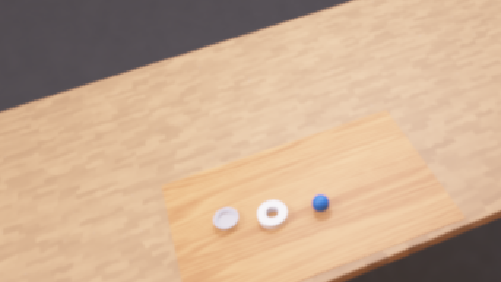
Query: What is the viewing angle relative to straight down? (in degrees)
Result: 45
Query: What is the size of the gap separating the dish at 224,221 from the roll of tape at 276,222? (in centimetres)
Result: 4.4
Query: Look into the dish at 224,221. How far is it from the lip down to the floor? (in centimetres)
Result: 1.3
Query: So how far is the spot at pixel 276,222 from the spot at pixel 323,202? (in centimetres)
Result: 11.1
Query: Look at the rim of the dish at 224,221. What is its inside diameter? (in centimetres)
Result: 5.2
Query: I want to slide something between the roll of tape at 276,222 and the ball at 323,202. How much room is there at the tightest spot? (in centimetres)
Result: 5.7
